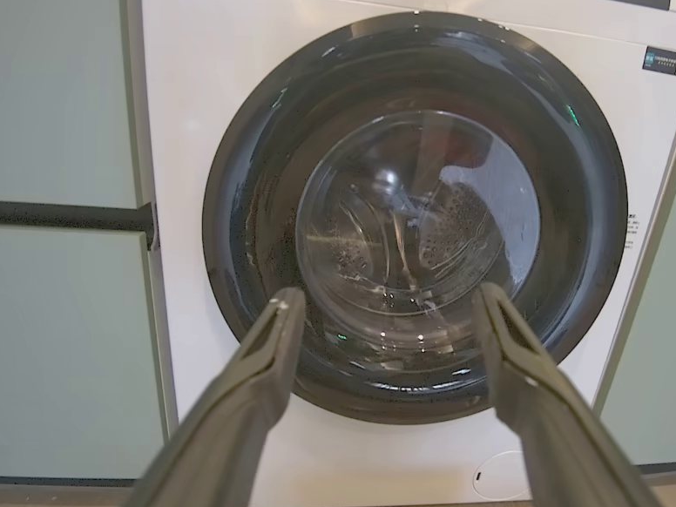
Input: Which is closer to where the photo was taken from, point <458, 198> or point <197, 31>?
Output: point <197, 31>
Input: How far is point <19, 17> from point <257, 32>, in centimeters?
Output: roughly 22.4 centimetres
Input: In three-dimensional space, how far apart are point <348, 6> and point <310, 125>, in centimeters?
Output: roughly 12.5 centimetres
Input: Where along the depth axis is point <348, 6>, counting from the camera, in centimeters?
Output: roughly 42.4 centimetres
Input: camera to point <257, 32> distance pls
(Unit: centimeters)
Output: roughly 43.0 centimetres
Input: Is point <19, 17> more than 20 centimetres from where the picture was taken? True or false?
Output: true
